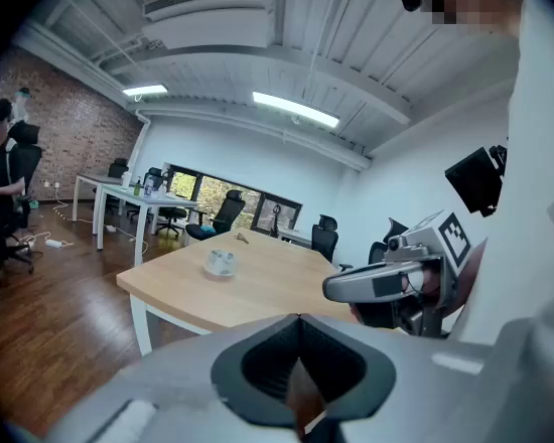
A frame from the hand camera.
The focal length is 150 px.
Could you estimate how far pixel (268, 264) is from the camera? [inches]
around 26.7 in
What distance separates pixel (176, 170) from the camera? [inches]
around 125.6 in
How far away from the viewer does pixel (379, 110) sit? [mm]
around 1626 mm
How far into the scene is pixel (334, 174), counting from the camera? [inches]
around 115.5 in
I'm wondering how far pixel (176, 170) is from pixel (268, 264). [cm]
around 366.6 cm
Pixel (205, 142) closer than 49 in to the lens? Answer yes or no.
no
